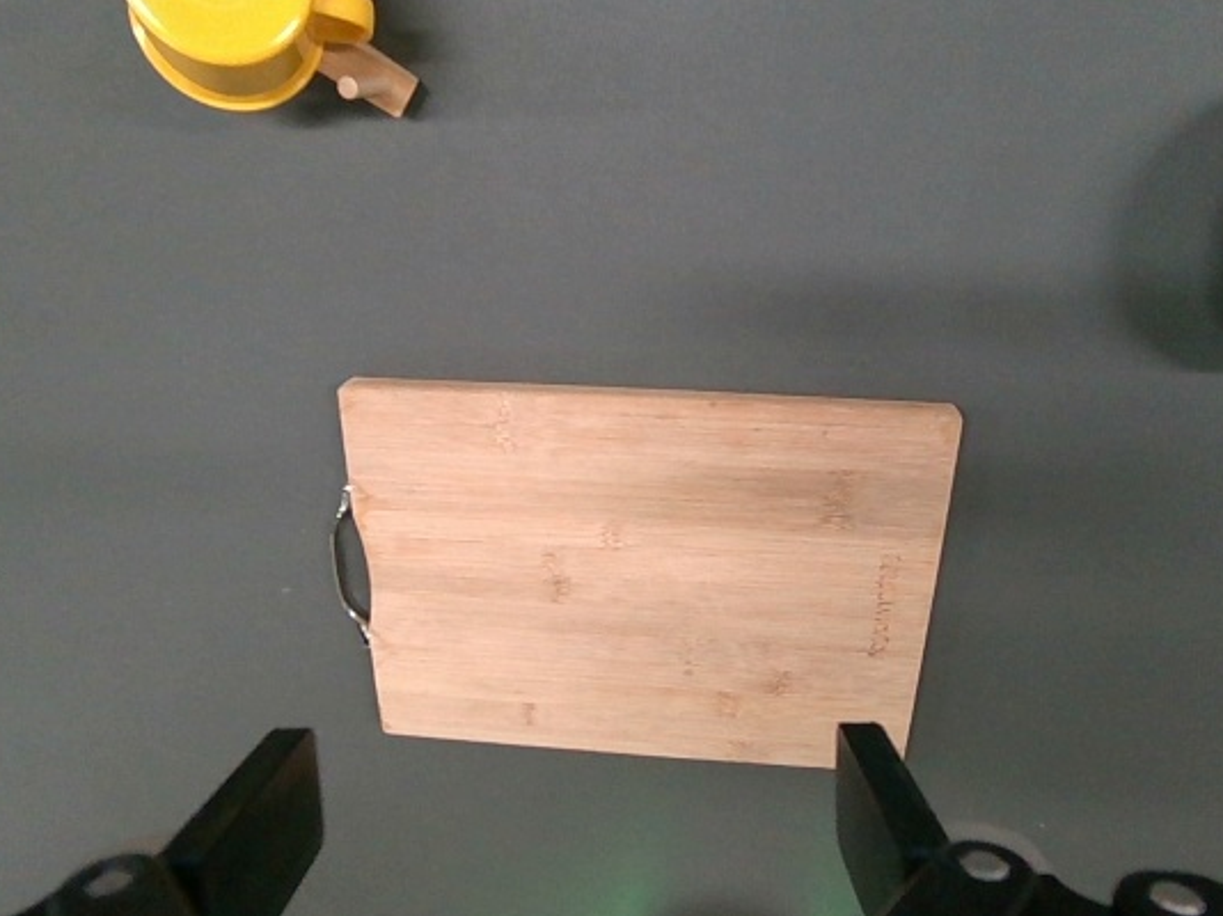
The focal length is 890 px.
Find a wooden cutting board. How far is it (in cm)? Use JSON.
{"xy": [626, 573], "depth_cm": 50.4}
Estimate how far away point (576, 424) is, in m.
0.472
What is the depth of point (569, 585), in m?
0.511
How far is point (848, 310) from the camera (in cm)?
44.9
